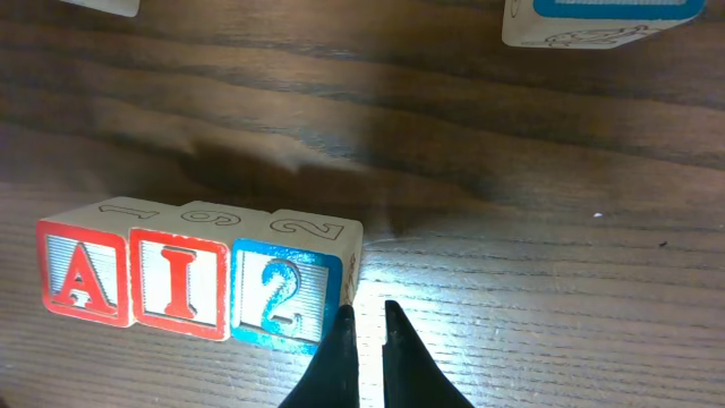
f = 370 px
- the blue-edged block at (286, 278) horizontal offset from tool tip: 1.8 cm to the left
